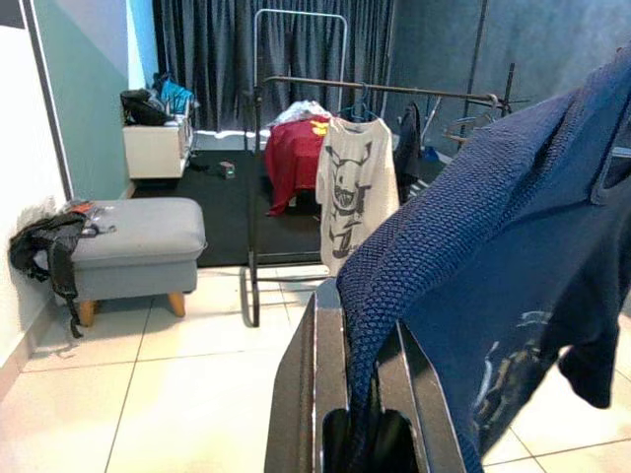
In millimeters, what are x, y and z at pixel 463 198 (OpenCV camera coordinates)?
(35, -9, 95)

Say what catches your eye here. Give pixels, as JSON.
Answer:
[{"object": "clothes rack", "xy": [254, 177]}, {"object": "grey stool", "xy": [133, 247]}]

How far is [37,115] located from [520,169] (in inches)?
69.19

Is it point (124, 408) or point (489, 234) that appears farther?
point (124, 408)

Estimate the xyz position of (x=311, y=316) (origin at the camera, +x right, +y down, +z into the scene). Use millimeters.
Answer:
(-2, 17, 84)

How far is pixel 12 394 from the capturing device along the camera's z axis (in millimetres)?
1127

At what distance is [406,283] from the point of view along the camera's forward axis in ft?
0.266

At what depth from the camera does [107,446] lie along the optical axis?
993 millimetres

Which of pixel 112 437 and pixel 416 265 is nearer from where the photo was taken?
pixel 416 265

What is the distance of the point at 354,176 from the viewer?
1469mm

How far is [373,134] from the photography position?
1.406 m

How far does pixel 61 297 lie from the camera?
1.248 metres

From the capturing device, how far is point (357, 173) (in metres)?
1.464

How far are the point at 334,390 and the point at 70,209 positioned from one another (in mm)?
1757

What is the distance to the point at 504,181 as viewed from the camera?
0.314ft

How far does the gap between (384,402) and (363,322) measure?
0.60 inches

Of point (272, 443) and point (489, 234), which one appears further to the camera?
point (489, 234)

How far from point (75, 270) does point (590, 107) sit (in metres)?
1.464
